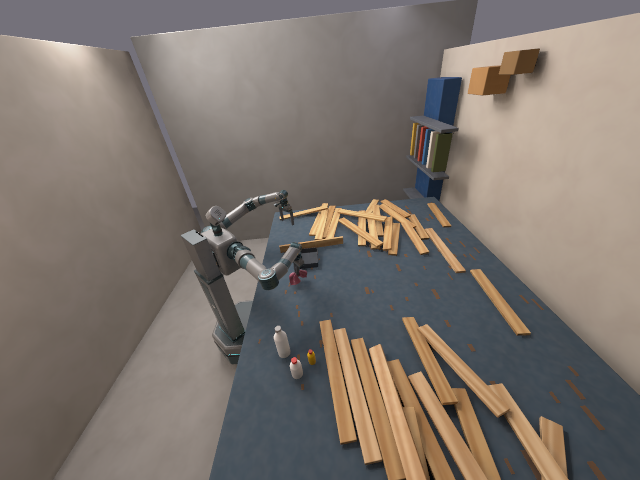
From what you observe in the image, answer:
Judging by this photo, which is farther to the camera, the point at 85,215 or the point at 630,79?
the point at 85,215

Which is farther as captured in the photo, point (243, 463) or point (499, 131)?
point (499, 131)

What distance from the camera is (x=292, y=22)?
8.574ft

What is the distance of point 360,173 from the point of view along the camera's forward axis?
3513 millimetres

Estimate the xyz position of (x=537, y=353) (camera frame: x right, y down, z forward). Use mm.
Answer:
(1137, 593, 1323)

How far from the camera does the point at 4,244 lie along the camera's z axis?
5.103ft

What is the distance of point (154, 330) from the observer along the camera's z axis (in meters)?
2.675

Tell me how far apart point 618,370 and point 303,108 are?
336.8 centimetres

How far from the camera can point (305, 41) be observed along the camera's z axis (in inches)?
106.37

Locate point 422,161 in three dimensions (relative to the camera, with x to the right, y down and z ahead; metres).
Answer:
(1.142, -0.874, 2.818)

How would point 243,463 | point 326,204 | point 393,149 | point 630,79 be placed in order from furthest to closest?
1. point 393,149
2. point 326,204
3. point 630,79
4. point 243,463

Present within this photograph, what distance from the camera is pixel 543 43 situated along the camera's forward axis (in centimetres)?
161.2

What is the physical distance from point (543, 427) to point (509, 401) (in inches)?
4.98

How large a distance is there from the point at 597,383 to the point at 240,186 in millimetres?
3667

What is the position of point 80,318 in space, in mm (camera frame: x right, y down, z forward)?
(-1875, 615, 1981)

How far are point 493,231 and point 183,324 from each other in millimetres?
3198

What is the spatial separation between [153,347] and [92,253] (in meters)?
1.051

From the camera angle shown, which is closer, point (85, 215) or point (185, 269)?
point (85, 215)

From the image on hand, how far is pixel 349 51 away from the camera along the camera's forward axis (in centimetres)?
276.3

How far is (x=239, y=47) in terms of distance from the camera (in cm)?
270.9

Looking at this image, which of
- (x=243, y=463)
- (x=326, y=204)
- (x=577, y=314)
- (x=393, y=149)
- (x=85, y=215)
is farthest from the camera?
(x=393, y=149)

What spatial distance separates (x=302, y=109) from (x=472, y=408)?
3.149m

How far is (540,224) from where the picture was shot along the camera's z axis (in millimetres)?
1764
